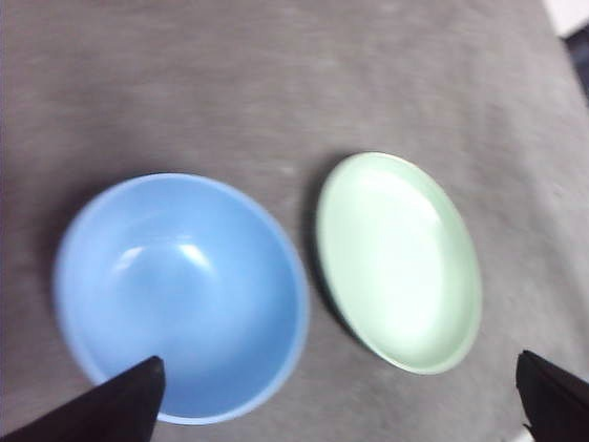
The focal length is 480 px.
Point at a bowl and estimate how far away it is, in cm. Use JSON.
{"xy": [183, 295], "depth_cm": 30.0}
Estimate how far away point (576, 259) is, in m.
0.711
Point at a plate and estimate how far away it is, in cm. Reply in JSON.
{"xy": [398, 261], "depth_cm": 44.7}
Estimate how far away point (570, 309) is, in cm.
65.3
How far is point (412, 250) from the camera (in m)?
0.463
